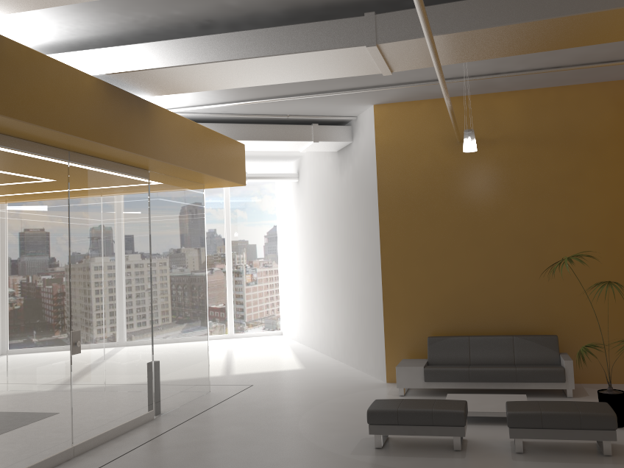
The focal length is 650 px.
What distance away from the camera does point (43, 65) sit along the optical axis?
19.9ft

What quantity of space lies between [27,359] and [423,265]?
19.8 feet

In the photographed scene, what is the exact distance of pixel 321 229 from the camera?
1393 cm

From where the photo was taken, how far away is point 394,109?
1054cm

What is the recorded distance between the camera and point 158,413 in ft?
28.8

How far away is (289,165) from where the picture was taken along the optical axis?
16.8 metres

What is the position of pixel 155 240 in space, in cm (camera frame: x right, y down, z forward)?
(-212, 9, 891)

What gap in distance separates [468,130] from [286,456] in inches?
174

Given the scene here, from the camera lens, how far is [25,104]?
19.0 feet

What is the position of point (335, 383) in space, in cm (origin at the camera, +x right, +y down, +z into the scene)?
(38, 241, 1057)

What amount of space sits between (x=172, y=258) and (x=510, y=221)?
5114mm

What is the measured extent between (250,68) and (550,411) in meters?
4.61

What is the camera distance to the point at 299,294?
16.1m

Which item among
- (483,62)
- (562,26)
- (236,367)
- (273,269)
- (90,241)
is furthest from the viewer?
(273,269)

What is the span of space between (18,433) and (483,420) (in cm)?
505

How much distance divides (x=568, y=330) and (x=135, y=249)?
6.36 metres

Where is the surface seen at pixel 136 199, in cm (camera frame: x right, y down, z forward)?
(-227, -44, 850)

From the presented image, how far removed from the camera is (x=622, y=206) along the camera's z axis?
9.58 meters

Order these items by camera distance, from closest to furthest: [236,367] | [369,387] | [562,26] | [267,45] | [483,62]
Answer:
[562,26], [267,45], [483,62], [369,387], [236,367]

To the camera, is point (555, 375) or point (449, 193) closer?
point (555, 375)

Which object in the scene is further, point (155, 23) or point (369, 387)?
point (369, 387)

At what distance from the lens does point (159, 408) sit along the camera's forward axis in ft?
28.9

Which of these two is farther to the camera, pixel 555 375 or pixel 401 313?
pixel 401 313
